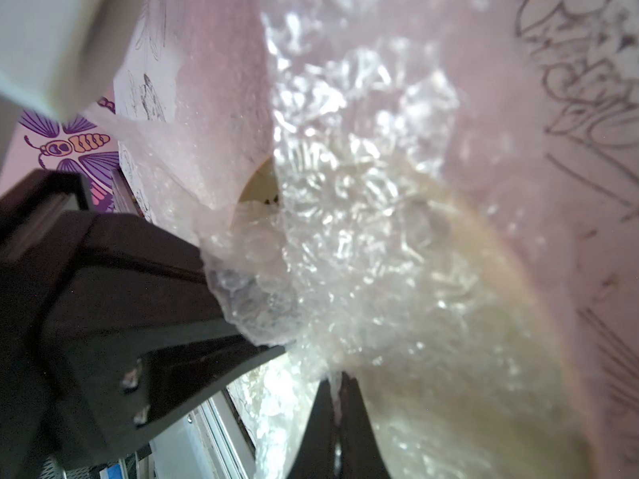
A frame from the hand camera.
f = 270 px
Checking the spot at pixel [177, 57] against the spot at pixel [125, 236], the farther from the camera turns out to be the spot at pixel [177, 57].
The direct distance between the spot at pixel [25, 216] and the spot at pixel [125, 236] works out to 0.031 m.
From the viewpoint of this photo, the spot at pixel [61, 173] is 0.105 m away.
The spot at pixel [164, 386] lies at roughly 0.102 m from the camera.
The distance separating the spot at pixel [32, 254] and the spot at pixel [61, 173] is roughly 0.048 m.
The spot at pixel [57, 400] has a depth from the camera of 0.074 m.
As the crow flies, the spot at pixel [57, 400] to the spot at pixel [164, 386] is 0.032 m.
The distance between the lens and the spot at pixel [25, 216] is 0.087 m.
